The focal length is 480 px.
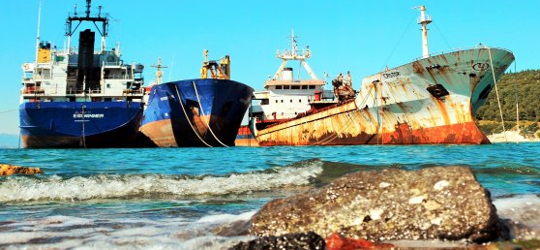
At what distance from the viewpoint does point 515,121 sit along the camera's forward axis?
202ft

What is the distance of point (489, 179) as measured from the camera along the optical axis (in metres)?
8.29

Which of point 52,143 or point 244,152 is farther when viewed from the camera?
point 52,143

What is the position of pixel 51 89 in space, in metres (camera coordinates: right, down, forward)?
(-16.88, -2.73, 36.94)

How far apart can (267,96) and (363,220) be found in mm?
40193

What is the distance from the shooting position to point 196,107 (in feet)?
103

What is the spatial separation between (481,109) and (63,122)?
59311mm

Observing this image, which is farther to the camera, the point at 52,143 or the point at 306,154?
the point at 52,143

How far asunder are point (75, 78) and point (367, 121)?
926 inches

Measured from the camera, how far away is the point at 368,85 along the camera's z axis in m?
29.8

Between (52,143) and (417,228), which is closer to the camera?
(417,228)

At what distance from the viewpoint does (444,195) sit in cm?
353

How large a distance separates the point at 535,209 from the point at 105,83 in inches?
1455

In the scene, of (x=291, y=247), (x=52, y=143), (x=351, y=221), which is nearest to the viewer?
(x=291, y=247)

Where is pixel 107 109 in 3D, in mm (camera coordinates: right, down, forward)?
(-10824, -1001, 31940)

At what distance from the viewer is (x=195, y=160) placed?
15301 millimetres

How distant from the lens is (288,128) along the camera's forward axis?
3565 centimetres

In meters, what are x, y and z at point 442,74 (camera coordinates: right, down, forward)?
(9.50, -2.80, 26.58)

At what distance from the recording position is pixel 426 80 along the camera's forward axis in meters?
27.0

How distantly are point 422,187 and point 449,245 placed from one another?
632mm

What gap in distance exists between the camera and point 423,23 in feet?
105

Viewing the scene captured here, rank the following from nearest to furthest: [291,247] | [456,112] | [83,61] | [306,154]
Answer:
[291,247] → [306,154] → [456,112] → [83,61]

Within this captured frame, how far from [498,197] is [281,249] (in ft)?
11.1
